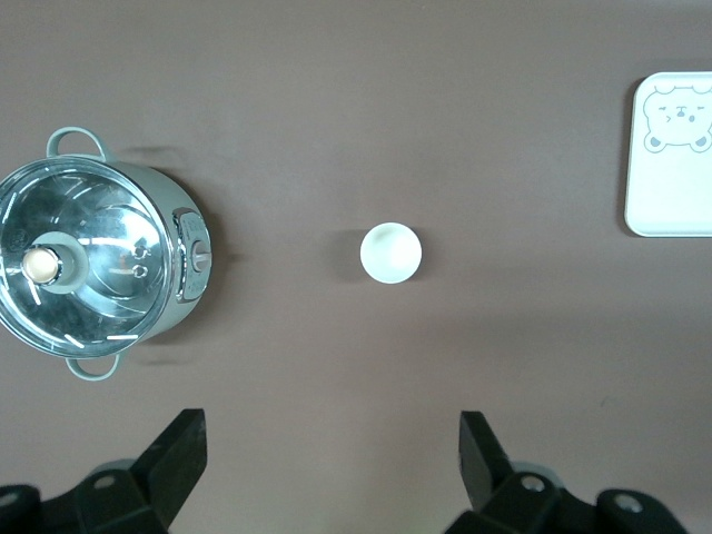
**Question:** Under 300 millimetres from the camera, the spot at (56, 134)?
**Answer:** No

**Question:** Quick one: depth of the spot at (158, 78), in millimeters? Roughly is fine. Don't use digits.
**Answer:** Six hundred eight millimetres

**Question:** What's the camera's distance to the spot at (384, 381), in millimeters? Roughly is fine. Don't use digits.
**Answer:** Six hundred fifty-five millimetres

**Question:** Taking 1000 millimetres as the threshold, is the spot at (587, 282) beyond it from the camera?
**Answer:** No

